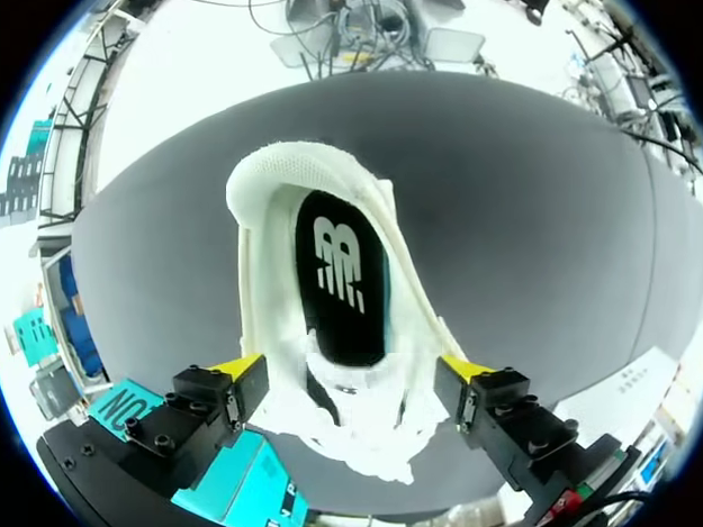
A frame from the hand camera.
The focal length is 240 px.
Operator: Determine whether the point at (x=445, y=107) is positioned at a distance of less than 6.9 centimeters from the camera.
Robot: no
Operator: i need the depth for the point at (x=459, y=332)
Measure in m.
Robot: approximately 0.188 meters
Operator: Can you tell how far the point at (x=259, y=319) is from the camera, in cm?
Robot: approximately 12.7 centimeters
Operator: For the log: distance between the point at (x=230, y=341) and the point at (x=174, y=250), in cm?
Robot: approximately 12.0 centimeters
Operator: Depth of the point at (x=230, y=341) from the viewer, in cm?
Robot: approximately 22.1 centimeters
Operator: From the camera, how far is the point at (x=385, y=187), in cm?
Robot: approximately 16.7 centimeters
